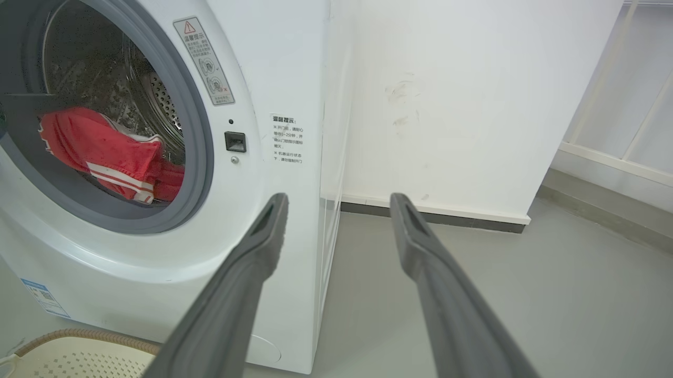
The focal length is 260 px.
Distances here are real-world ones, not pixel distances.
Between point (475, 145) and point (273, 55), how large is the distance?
0.769 m

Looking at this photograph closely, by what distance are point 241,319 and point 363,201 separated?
92.9 cm

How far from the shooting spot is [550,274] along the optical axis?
2.564 feet

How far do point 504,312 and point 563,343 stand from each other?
0.141 m

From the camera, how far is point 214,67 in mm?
252

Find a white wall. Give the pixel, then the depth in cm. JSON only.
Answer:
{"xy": [473, 104], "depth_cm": 75.3}

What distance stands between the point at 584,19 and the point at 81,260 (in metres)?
1.188

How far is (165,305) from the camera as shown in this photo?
43.3 cm

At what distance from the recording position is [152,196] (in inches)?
16.69

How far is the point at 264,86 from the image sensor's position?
235 millimetres

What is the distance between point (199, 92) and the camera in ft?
0.876

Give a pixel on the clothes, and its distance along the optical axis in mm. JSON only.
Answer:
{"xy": [95, 146], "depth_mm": 332}

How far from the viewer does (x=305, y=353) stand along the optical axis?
0.453 m

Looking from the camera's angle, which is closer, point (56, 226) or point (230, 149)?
point (230, 149)

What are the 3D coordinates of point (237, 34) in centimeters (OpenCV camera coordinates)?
(-8.2, -12.9, 21.7)

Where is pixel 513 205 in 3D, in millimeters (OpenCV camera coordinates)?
(623, 64, 886)

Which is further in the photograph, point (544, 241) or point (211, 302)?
point (544, 241)

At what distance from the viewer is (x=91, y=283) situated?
0.437 metres
